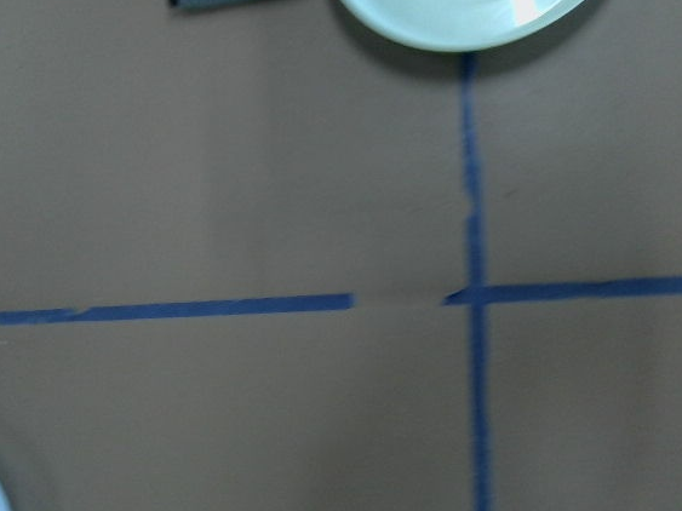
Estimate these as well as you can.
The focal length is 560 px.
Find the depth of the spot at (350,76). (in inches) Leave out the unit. 14.1
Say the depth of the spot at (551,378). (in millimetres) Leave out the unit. 312
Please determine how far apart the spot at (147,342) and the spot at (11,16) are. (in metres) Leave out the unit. 0.277
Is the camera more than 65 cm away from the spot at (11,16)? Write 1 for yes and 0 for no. 0
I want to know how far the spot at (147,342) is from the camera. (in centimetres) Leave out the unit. 36.7
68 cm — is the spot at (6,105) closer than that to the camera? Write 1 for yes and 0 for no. 1
